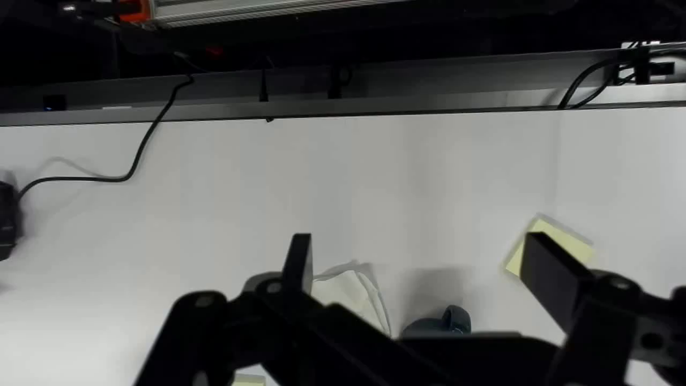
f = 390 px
How much farther off is the spot at (469,176) than the spot at (624,364) (inches)? Roughly is fine. Answer in JSON. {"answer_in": 17}
Please determine how far apart the spot at (665,21) and the spot at (290,286) are. Answer in inches. Roughly is fine. Answer in JSON. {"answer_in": 32}
Estimate how far the spot at (500,327) lies from the spot at (469,176) in the physical scene. Answer in inches. Roughly is fine. Answer in JSON. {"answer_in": 8}
Estimate how far from the lens the spot at (500,327) is. Answer in inches. Roughly is fine. Answer in JSON. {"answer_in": 21}
Which is the closer of the two, the spot at (201,105) or the spot at (290,286)? Answer in JSON. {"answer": "spot at (290,286)"}
Now determine: the spot at (300,179) or the spot at (665,21), which is farther from the camera? Answer in JSON. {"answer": "spot at (665,21)"}
